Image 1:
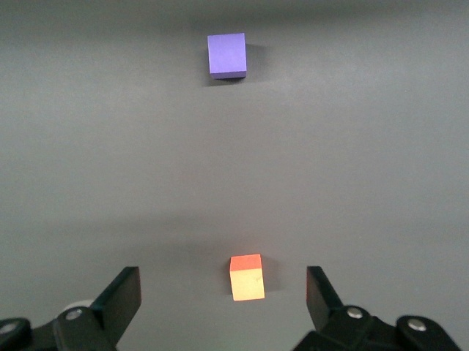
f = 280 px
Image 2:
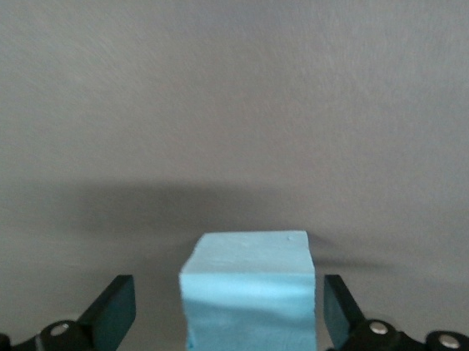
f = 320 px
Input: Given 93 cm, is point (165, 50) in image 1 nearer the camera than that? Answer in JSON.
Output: {"value": true}
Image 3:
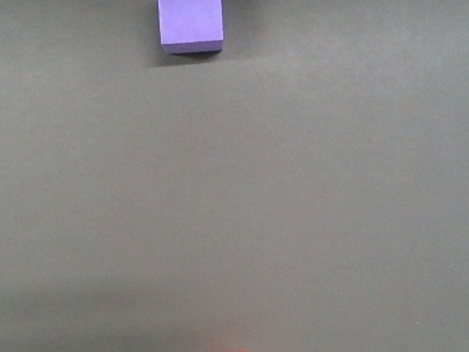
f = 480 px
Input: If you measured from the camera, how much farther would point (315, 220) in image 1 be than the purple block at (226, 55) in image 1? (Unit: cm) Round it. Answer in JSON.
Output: {"value_cm": 10}
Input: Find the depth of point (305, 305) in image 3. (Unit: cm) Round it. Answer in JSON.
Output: {"value_cm": 57}
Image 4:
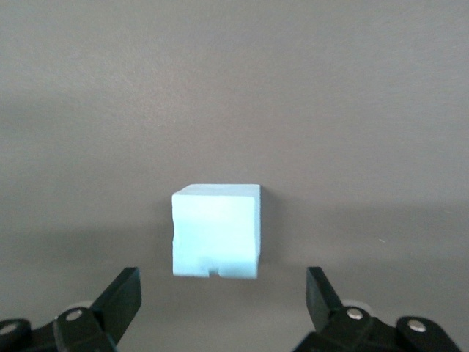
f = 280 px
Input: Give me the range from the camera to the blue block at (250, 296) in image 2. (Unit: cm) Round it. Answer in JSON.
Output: {"value_cm": 14}
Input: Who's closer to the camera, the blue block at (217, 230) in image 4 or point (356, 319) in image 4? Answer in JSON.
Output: {"value": "point (356, 319) in image 4"}
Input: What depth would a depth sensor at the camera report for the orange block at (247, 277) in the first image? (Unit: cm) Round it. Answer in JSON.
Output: {"value_cm": 53}
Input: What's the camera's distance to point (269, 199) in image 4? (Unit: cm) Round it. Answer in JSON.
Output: {"value_cm": 25}
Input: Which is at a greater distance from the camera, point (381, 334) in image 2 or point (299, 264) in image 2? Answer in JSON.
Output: {"value": "point (299, 264) in image 2"}
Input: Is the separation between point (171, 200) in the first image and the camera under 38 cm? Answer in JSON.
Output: {"value": false}
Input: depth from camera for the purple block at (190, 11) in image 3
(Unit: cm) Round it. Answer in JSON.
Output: {"value_cm": 48}
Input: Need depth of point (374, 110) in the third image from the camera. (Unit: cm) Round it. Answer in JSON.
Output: {"value_cm": 55}
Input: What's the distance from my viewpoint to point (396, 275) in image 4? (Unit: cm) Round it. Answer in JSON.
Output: {"value_cm": 25}
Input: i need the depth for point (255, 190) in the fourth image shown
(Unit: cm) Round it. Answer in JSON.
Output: {"value_cm": 23}
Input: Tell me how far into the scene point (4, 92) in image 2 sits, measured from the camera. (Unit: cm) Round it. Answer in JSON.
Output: {"value_cm": 20}
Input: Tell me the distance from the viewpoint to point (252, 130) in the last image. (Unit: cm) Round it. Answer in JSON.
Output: {"value_cm": 25}
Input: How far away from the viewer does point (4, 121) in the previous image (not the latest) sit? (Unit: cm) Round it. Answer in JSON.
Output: {"value_cm": 54}
